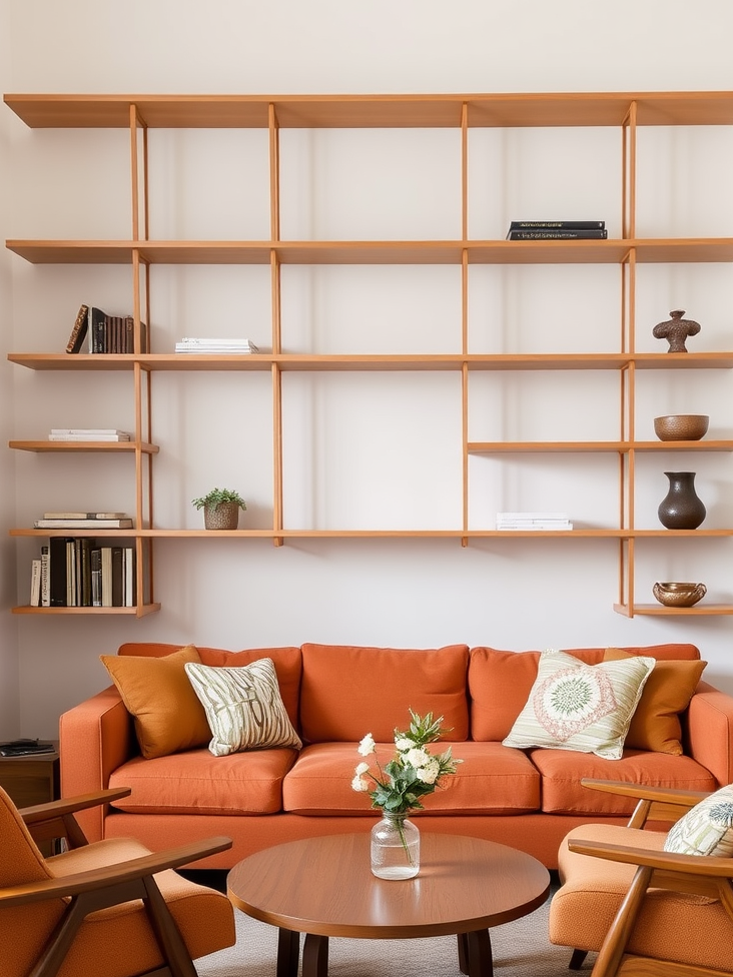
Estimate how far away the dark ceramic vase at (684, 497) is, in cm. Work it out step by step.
Edge pixels: (681, 471), (681, 530)
Actual span ≈ 24.3 cm
Span in the image = 530 - 471 = 59 px
Focal length ≈ 1100 px
Distance = focal length · actual span / span in the image = 1100 · 24.3 / 59 = 453.1 cm
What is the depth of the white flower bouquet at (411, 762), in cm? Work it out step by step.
Edge pixels: (351, 785), (441, 732)
Actual span ≈ 27.4 cm
Span in the image = √((441 - 351)² + (785 - 732)²) = 104 px
Distance = focal length · actual span / span in the image = 1100 · 27.4 / 104 = 289.8 cm
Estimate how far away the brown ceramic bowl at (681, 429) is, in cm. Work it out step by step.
Edge pixels: (654, 426), (708, 425)
Actual span ≈ 22.4 cm
Span in the image = √((708 - 654)² + (426 - 425)²) = 54 px
Distance = focal length · actual span / span in the image = 1100 · 22.4 / 54 = 456.3 cm
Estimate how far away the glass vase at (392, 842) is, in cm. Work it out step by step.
Edge pixels: (394, 815), (394, 880)
Actual span ≈ 17.5 cm
Span in the image = 880 - 815 = 65 px
Distance = focal length · actual span / span in the image = 1100 · 17.5 / 65 = 296.2 cm
